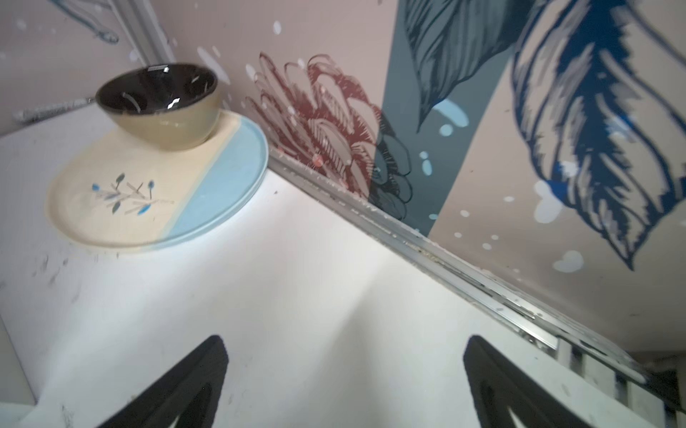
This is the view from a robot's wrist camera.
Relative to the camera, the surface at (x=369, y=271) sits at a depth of 0.214 metres.
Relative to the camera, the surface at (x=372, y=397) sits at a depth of 0.159 metres.
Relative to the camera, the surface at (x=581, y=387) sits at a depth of 0.166 metres.
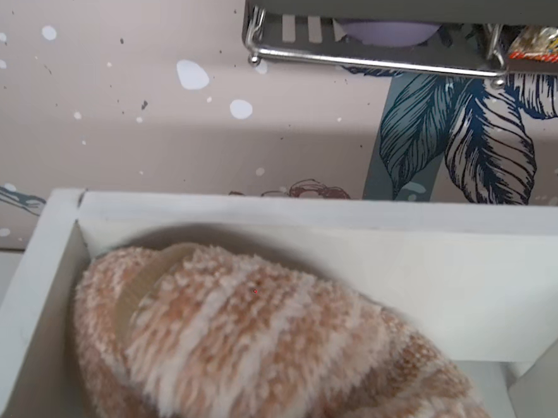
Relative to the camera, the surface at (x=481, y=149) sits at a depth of 0.483 metres.
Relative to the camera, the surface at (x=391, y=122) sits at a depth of 0.456 metres.
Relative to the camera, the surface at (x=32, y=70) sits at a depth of 0.400 metres.
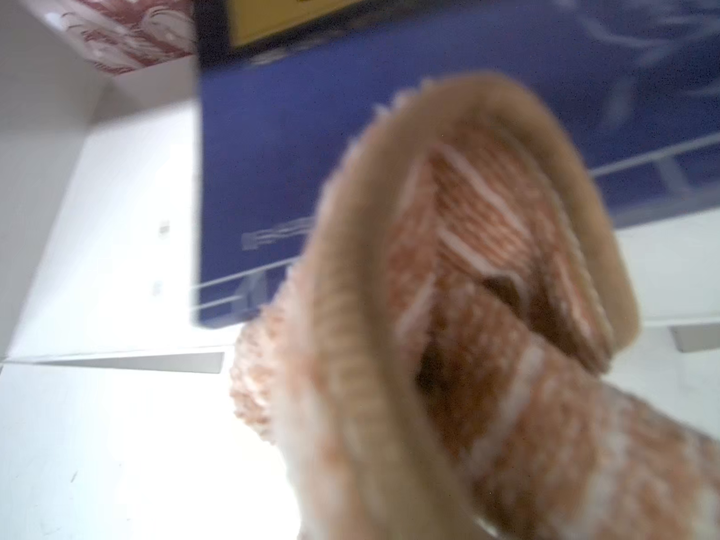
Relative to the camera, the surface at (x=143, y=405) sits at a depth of 0.259 metres.
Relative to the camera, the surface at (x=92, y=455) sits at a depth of 0.260 metres.
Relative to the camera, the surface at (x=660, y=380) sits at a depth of 0.157 metres.
